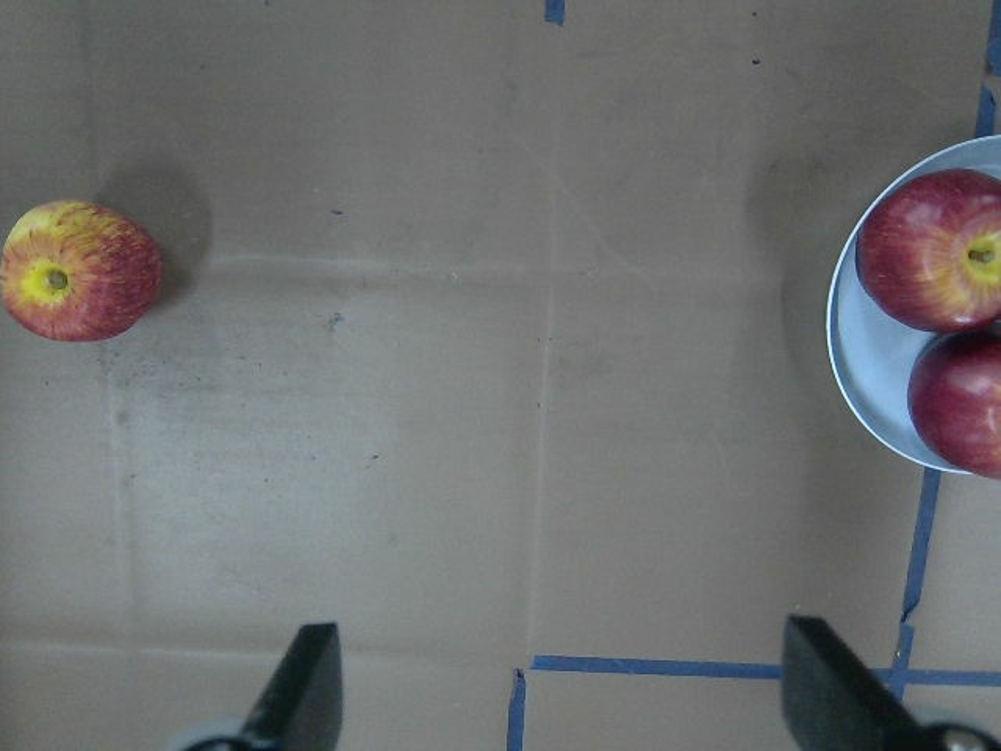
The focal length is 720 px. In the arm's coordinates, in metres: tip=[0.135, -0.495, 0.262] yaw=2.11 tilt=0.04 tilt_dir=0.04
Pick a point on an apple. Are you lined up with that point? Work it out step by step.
Apple: at (82, 269)
Where the gripper would land: (534, 419)
Error right in the image ≈ -0.216 m
Error up in the image ≈ 0.087 m
Image right, in the arm's axes = (cos(yaw), sin(yaw)) = (cos(2.11), sin(2.11)) = (-0.513, 0.858)
Image up, in the arm's axes = (-sin(yaw), cos(yaw)) = (-0.858, -0.513)
Move = error right × image right + error up × image up = -0.216 × (-0.513, 0.858) + 0.087 × (-0.858, -0.513) = (0.036, -0.230) m
Goal = tip + move = (0.135, -0.495) + (0.036, -0.230) = (0.171, -0.725) m
Distance to move = √(0.036² + (-0.230)²) = 0.233 m
Lined up (within 0.02 m)? 0.233 ≥ 0.02, so no
